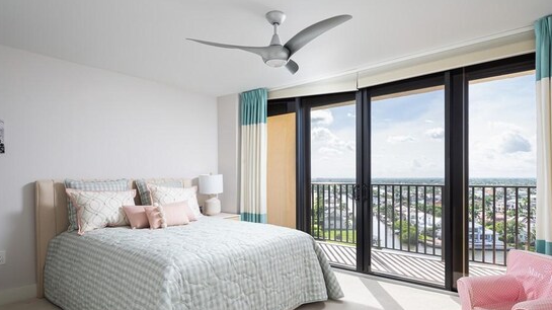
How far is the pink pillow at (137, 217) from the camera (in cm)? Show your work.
Edge pixels: (122, 207), (149, 227)
True span ~ 33.3 cm
Span in pixels = sqrt((149 - 122)**2 + (227 - 207)**2) = 34 px
Focal length ~ 310 px
Distance from the camera = focal length * true span / span in pixels = 310 * 33.3 / 34 = 303.6 cm
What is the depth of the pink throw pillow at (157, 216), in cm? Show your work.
Edge pixels: (152, 205), (159, 228)
True span ~ 23.5 cm
Span in pixels = sqrt((159 - 152)**2 + (228 - 205)**2) = 24 px
Distance from the camera = focal length * true span / span in pixels = 310 * 23.5 / 24 = 303.5 cm
